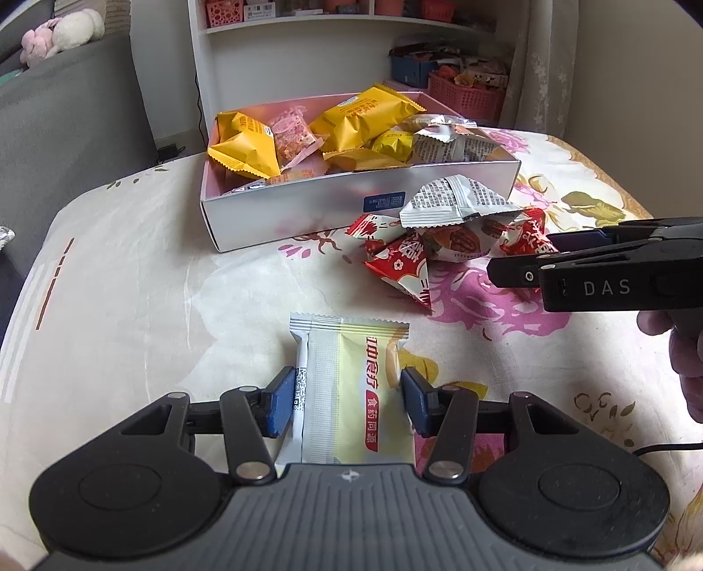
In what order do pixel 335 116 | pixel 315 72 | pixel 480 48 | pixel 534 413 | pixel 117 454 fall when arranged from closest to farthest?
1. pixel 117 454
2. pixel 534 413
3. pixel 335 116
4. pixel 480 48
5. pixel 315 72

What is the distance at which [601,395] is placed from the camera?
15.0 cm

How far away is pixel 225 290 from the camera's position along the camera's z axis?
0.663 ft

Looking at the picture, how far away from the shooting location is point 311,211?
22.0cm

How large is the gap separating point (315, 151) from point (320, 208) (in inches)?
4.79

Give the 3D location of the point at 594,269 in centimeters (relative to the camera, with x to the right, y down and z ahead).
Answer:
(9.2, -1.2, 9.7)

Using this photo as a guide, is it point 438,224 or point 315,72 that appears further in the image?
point 315,72

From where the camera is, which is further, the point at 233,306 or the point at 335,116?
the point at 335,116

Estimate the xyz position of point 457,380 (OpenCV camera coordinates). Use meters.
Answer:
(0.058, 0.043, 0.164)

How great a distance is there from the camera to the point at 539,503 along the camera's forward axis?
0.045m

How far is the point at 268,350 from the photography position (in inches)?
6.93

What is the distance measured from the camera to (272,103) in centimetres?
31.1

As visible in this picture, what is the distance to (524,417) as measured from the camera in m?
0.074

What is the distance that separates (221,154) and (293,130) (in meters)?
0.084

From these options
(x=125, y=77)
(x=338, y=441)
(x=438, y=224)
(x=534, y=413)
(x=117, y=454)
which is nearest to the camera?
(x=117, y=454)

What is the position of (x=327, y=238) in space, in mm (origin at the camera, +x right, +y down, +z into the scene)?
(-15, -44, 231)

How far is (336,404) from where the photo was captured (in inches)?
5.38

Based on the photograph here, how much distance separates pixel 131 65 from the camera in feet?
1.984

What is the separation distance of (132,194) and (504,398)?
0.370m

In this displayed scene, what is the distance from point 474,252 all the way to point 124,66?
99.9cm

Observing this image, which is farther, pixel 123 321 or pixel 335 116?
pixel 335 116

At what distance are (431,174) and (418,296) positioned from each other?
0.097 metres

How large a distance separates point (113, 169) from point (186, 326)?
672 mm
